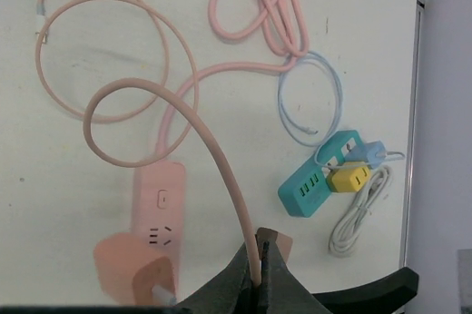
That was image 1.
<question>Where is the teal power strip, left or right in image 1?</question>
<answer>right</answer>
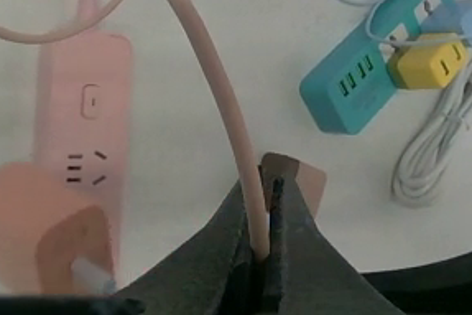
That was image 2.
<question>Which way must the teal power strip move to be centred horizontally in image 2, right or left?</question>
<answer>left</answer>
